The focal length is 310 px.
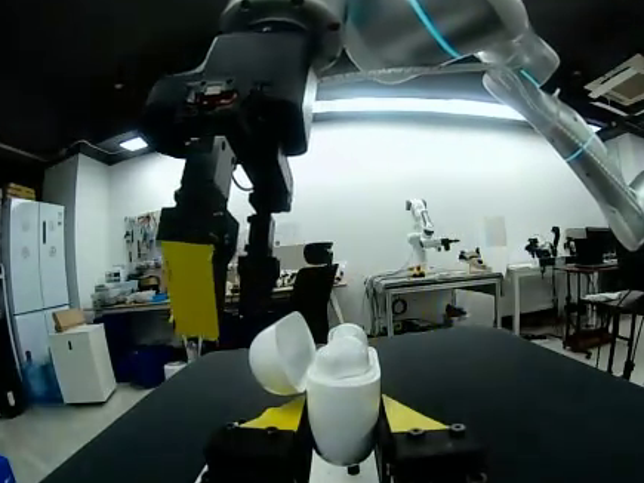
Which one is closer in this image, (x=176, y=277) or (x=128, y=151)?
(x=176, y=277)

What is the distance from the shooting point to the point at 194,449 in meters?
0.26

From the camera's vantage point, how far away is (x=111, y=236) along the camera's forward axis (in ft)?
10.64

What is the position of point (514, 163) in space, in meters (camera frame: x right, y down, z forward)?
(2.203, -0.983, 3.080)

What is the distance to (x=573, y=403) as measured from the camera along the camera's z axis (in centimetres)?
23.6

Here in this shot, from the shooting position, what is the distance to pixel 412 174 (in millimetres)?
3135

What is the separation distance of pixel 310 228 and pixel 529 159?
2735mm

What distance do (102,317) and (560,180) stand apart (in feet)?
18.00

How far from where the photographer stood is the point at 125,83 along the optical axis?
2.72 meters

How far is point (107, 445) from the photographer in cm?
24.8

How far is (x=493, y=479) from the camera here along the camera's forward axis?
0.548ft

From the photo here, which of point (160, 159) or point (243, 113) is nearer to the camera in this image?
point (243, 113)

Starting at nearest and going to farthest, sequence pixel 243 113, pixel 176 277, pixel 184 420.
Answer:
pixel 176 277
pixel 243 113
pixel 184 420

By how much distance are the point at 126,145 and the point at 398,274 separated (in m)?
3.16

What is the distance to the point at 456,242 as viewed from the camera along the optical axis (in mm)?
2636

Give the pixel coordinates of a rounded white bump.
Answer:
(350, 338)

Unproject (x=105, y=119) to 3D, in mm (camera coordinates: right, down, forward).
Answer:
(-2597, -1546, 2884)

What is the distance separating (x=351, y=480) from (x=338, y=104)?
3020 millimetres
